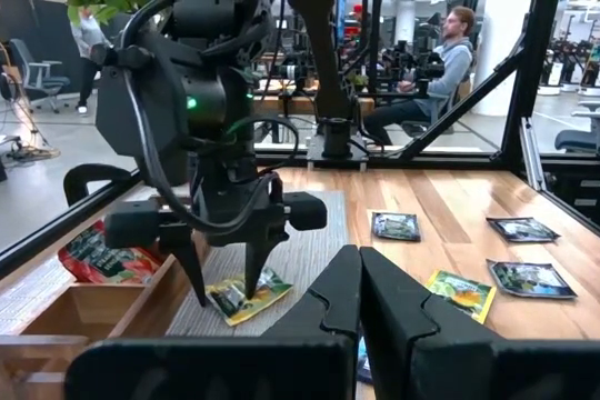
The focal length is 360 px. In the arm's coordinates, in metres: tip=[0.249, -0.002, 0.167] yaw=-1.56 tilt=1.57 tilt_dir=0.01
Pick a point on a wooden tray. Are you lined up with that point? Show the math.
Wooden tray: pixel (79, 317)
Spot straight below the gripper: below the picture
Gap right in the picture ≈ -0.216 m
Gap up in the picture ≈ 0.143 m
Picture right, in the arm's axes = (cos(yaw), sin(yaw)) = (cos(-1.56), sin(-1.56)) = (0.011, -1.000)
Picture up, in the arm's axes = (-sin(yaw), cos(yaw)) = (1.000, 0.011)
Move = gap right · picture right + gap up · picture up = -0.216 · (0.011, -1.000) + 0.143 · (1.000, 0.011) = (0.141, 0.218) m
New position = tip + move = (0.249, -0.002) + (0.141, 0.218) = (0.390, 0.216) m
Length of the move = √(0.141² + 0.218²) = 0.260 m
Lined up (within 0.02 m)? 0.260 ≥ 0.02, so no
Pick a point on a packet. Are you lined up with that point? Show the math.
Packet: pixel (252, 303)
Spot straight below the gripper: below the picture
Gap right in the picture ≈ -0.089 m
Gap up in the picture ≈ 0.201 m
Picture right, in the arm's axes = (cos(yaw), sin(yaw)) = (cos(-1.56), sin(-1.56)) = (0.011, -1.000)
Picture up, in the arm's axes = (-sin(yaw), cos(yaw)) = (1.000, 0.011)
Move = gap right · picture right + gap up · picture up = -0.089 · (0.011, -1.000) + 0.201 · (1.000, 0.011) = (0.200, 0.091) m
New position = tip + move = (0.249, -0.002) + (0.200, 0.091) = (0.449, 0.089) m
Length of the move = √(0.200² + 0.091²) = 0.220 m
Lined up (within 0.02 m)? 0.220 ≥ 0.02, so no
